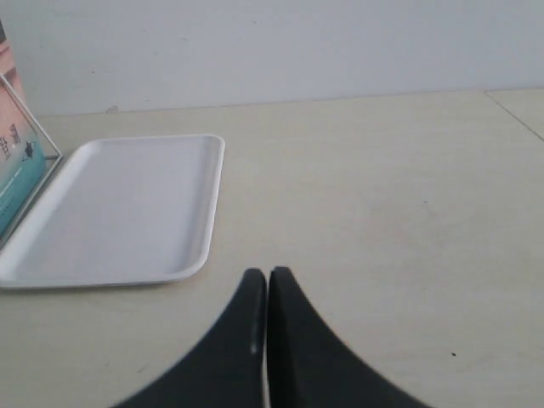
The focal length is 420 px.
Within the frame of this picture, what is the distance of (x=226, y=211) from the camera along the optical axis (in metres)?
0.441

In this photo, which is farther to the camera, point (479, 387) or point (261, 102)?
point (261, 102)

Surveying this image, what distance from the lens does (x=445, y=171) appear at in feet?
1.584

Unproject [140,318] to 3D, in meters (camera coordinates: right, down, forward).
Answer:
(-0.102, 0.104, 0.333)

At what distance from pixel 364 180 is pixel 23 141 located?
387mm

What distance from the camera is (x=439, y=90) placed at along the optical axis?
26.48 inches

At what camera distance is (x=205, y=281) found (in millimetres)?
361

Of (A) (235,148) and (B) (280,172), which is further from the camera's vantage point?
(A) (235,148)

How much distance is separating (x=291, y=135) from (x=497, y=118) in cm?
28.8

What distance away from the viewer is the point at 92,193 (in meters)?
0.476

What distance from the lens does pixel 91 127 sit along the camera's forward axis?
0.629m

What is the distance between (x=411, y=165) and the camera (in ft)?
1.630

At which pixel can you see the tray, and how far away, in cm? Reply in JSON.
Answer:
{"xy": [127, 208], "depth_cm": 44.9}

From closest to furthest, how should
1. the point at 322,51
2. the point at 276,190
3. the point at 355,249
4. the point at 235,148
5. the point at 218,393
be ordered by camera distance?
the point at 218,393
the point at 355,249
the point at 276,190
the point at 235,148
the point at 322,51

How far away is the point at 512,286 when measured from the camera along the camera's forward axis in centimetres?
34.0

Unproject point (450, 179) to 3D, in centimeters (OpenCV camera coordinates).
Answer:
(19.9, -0.7, 46.8)

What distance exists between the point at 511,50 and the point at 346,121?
11.00 inches

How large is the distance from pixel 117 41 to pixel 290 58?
0.251 meters
